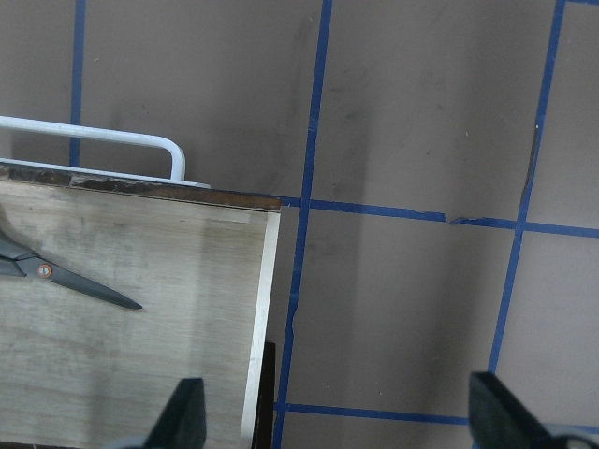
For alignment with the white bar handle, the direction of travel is left.
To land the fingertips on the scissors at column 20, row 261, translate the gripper 23.6 centimeters to the left, 1.1 centimeters up and 18.1 centimeters forward.
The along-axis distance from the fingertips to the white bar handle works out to 15.6 centimeters.
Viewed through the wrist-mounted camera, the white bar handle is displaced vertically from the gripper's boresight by 11.6 centimeters up.
